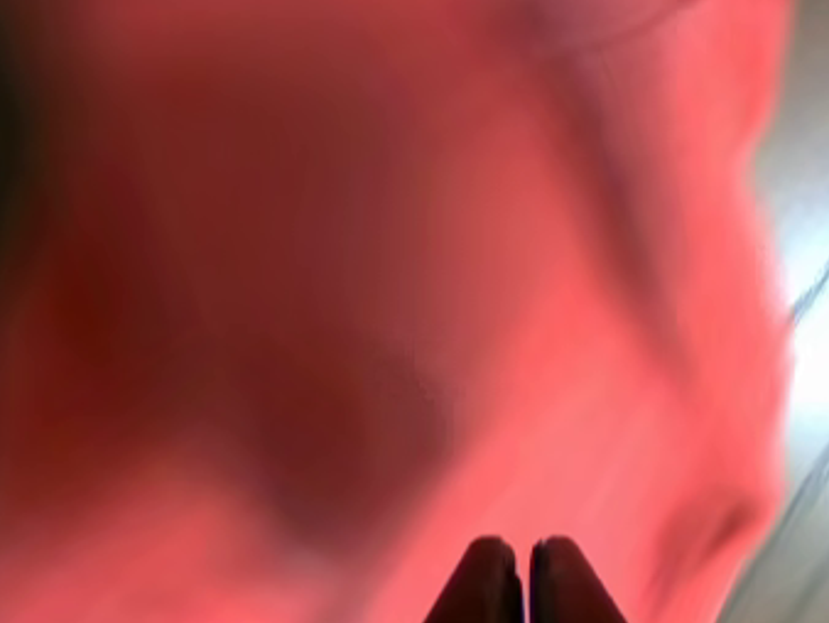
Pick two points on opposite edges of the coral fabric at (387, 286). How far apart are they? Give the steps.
Real span: about 12.1 cm
Edge pixels: (2, 255), (784, 318)
Span in pixels = sqrt((784 - 2)^2 + (318 - 255)^2) = 785 px
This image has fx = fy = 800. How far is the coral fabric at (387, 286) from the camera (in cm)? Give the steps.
Depth = focal length * real span / span in pixels = 800 * 12.1 / 785 = 12.3 cm
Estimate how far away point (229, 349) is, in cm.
11.7
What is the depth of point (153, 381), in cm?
11.9
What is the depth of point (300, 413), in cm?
12.1
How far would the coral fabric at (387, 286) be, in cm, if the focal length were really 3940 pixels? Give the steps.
Depth = focal length * real span / span in pixels = 3940 * 12.1 / 785 = 60.7 cm
